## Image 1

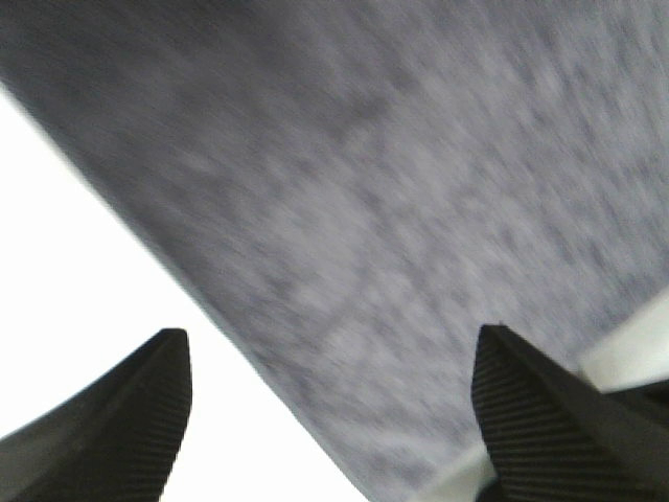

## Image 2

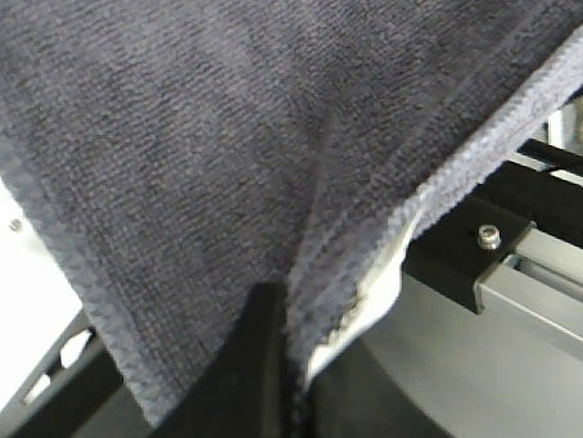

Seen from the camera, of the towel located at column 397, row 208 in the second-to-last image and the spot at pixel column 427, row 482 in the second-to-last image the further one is the spot at pixel column 427, row 482 in the second-to-last image.
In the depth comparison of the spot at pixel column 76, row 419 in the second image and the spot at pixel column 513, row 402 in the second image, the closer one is the spot at pixel column 76, row 419 in the second image.
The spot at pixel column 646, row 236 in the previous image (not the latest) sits 0.309 m from the camera.
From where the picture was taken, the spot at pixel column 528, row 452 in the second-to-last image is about 0.094 m away.
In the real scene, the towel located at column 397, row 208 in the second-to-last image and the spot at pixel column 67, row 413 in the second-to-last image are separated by 0.201 m, point to point.
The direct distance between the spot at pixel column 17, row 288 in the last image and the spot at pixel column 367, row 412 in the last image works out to 0.444 m.
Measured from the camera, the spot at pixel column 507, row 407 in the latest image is 0.385 m away.
